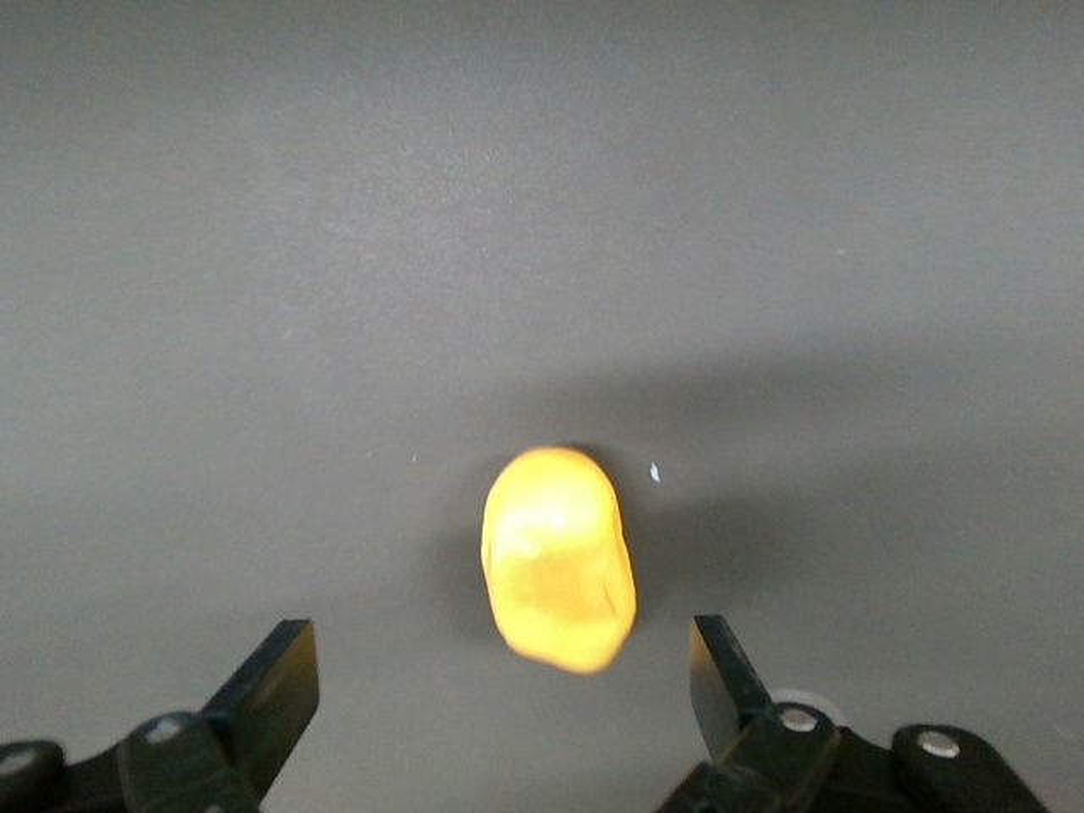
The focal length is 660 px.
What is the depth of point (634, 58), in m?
0.262
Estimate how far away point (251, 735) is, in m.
0.119
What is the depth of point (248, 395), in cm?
28.6
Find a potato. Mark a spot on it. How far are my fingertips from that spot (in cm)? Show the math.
Where the fingertips would meet: at (506, 662), depth ≈ 16.4 cm
Potato: at (556, 558), depth ≈ 25.2 cm
Forward = object depth − fingertip depth = 25.2 − 16.4 = 8.8 cm
Right of the fingertips ≈ 1.4 cm
Down from the fingertips ≈ -0.7 cm
Total distance = √(forward² + right² + down²) = √(8.8² + 1.4² + (-0.7)²) = 8.9 cm
